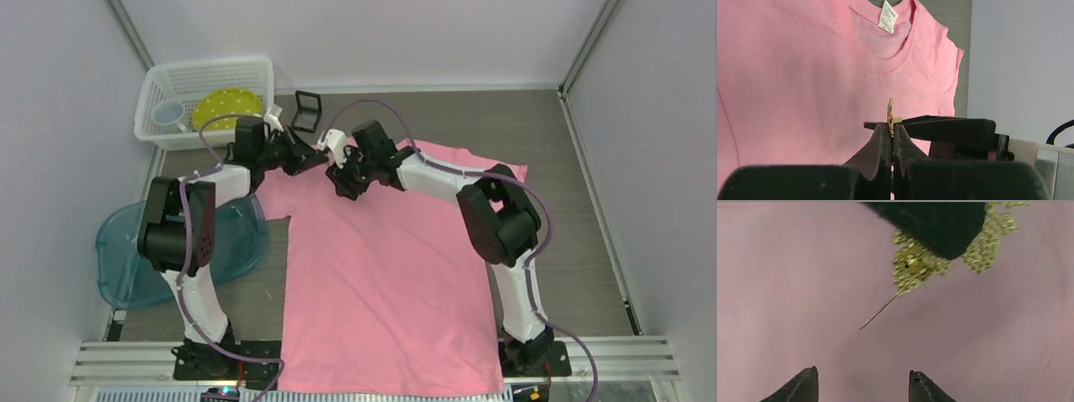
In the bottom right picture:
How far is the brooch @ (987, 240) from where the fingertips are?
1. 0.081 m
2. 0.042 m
1
